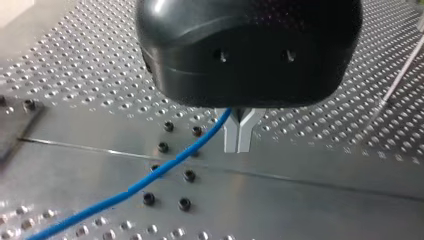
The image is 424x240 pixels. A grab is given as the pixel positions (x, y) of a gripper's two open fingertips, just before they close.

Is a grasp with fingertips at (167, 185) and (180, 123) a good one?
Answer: No

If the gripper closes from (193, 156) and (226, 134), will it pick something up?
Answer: Yes

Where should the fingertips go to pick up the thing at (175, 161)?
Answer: [[130, 150], [215, 152]]

